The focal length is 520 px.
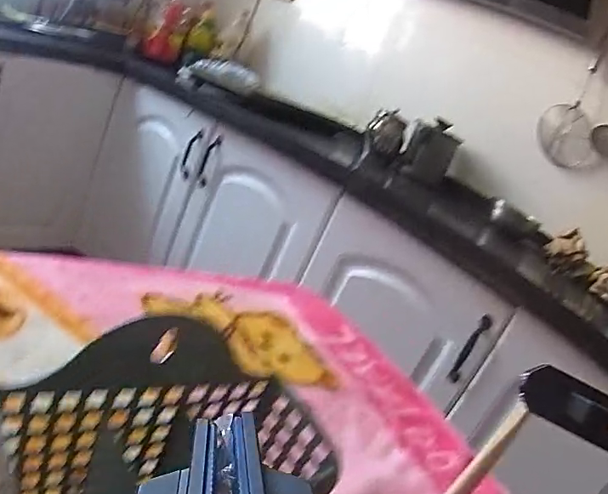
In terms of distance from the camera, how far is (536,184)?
1.272 m

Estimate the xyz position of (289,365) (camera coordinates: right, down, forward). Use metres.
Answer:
(-0.015, 0.130, 0.572)

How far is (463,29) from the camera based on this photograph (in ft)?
4.553

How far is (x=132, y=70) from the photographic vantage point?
1376 mm

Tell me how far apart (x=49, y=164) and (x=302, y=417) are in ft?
4.397

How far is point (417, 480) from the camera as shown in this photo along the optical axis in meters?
0.474

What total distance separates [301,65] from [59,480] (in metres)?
1.678

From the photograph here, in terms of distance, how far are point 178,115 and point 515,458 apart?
3.533 ft

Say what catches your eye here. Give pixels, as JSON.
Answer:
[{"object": "dark green perforated basket", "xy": [123, 444]}, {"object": "dark counter", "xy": [301, 128]}]

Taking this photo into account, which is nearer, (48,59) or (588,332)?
(588,332)

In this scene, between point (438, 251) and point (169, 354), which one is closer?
point (169, 354)

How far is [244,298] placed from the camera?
67.9cm

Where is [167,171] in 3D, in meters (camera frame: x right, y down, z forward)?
(-0.342, -0.197, 1.297)

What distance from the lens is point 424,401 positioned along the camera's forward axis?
24.07 inches

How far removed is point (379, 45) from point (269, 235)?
83.3 centimetres

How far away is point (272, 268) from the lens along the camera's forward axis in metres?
1.083

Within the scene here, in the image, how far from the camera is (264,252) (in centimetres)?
110.0
